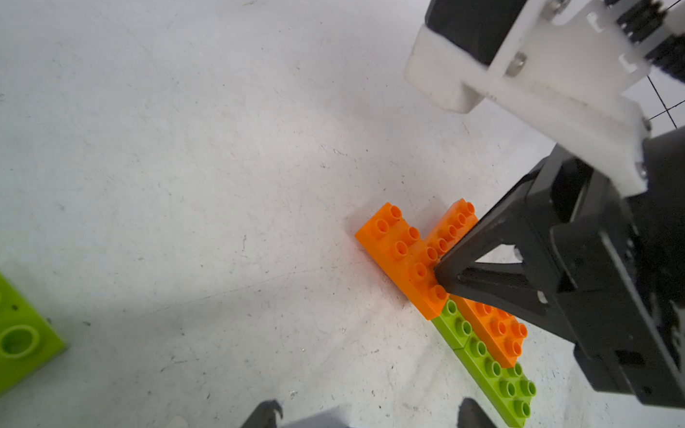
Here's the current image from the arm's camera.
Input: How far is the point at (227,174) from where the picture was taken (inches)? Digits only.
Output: 6.6
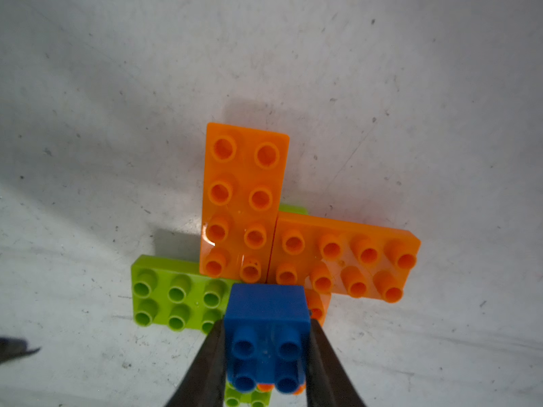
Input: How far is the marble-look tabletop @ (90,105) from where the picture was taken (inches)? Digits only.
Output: 3.9
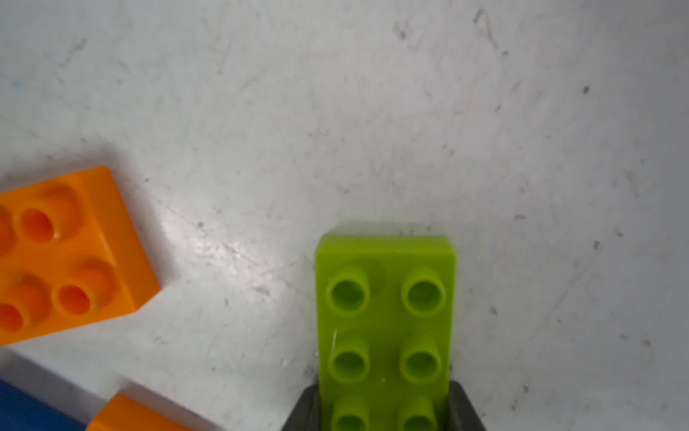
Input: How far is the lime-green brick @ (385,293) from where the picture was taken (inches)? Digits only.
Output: 3.0
